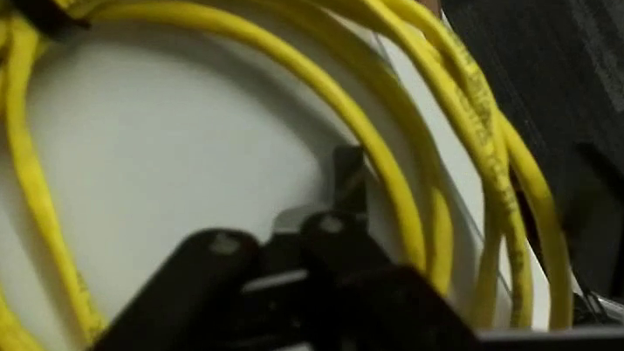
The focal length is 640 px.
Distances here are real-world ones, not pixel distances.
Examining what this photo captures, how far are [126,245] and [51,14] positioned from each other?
0.066m

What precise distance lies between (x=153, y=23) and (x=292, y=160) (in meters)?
0.053

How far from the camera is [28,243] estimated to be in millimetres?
188

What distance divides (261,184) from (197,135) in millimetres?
22

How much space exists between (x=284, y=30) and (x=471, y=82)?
0.053m

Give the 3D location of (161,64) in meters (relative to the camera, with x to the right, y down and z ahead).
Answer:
(-0.041, -0.031, 0.180)

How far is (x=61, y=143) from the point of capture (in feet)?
0.610

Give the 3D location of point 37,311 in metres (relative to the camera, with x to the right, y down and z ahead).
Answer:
(-0.077, 0.038, 0.189)

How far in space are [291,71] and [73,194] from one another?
7.3 cm

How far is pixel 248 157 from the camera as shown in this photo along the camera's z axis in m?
0.181

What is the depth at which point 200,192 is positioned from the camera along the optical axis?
18.4 centimetres

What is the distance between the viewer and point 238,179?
182 mm

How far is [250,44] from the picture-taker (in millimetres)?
165

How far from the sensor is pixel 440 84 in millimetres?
145

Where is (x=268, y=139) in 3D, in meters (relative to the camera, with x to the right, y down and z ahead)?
(-0.012, -0.010, 0.179)

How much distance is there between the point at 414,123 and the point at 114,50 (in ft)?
0.275

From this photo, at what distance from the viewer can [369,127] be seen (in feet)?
0.531

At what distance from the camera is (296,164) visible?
0.179 meters
